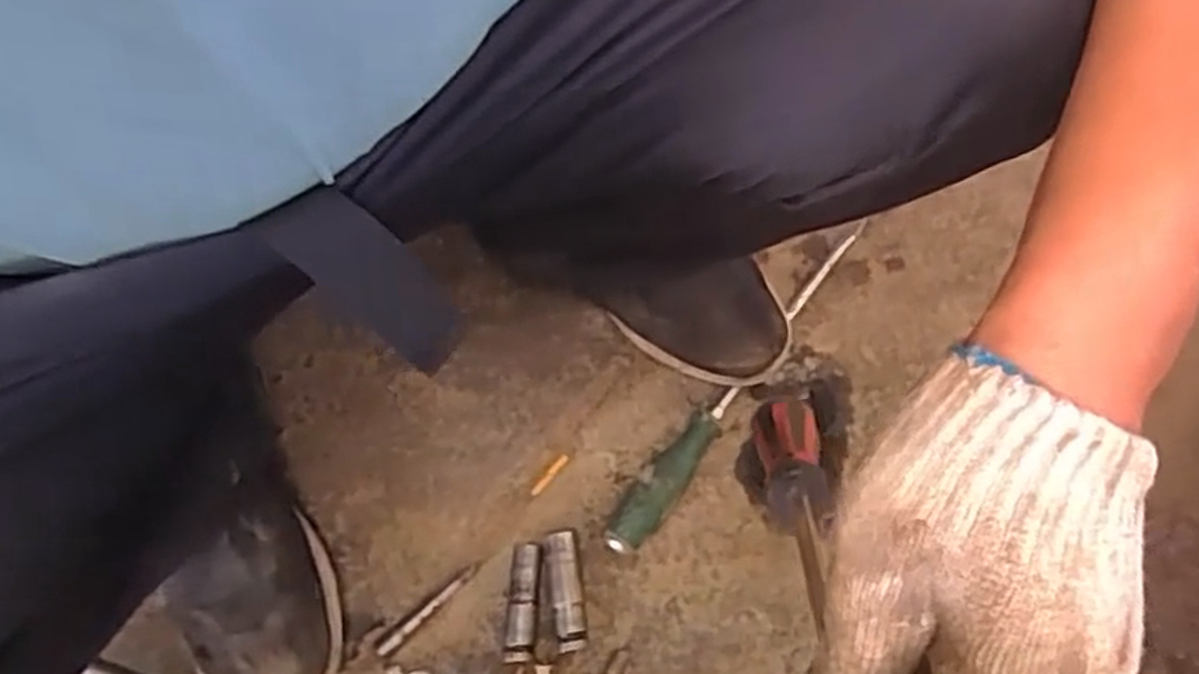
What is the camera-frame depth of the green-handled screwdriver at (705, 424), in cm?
66.9
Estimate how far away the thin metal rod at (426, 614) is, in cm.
62.9
